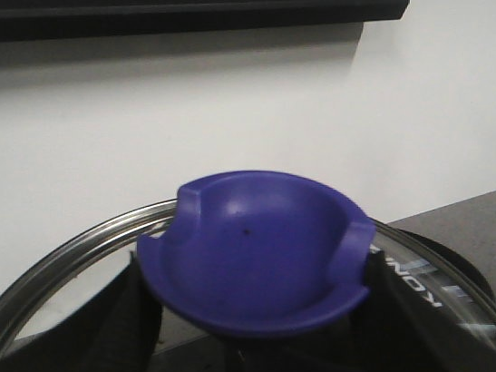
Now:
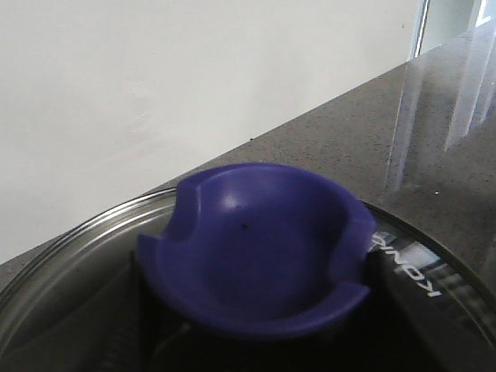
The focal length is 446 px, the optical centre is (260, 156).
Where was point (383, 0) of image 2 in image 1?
[495, 127]
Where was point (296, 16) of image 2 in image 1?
[414, 136]
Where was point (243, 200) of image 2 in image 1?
moved
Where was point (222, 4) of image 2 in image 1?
[357, 125]
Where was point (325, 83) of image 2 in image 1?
[440, 190]
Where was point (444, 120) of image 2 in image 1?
out of view
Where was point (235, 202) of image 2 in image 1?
moved
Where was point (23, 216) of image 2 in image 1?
hidden
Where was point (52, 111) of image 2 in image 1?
hidden
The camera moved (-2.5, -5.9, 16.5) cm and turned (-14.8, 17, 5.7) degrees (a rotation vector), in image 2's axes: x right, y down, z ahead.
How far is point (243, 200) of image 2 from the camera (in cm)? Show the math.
Same point in image 1: it moved, so can't triangulate
Depth ≈ 13.7 cm
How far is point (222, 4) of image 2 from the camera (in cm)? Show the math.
Same point in image 1: (357, 125)
Lens distortion: small
Corrected for the turn = (357, 125) rotated by (14.8, -17, -5.7) degrees = (215, 2)
Disparity in x = 215 - 222 = -7 px, too small to triangulate
Depth ≈ 41.7 cm
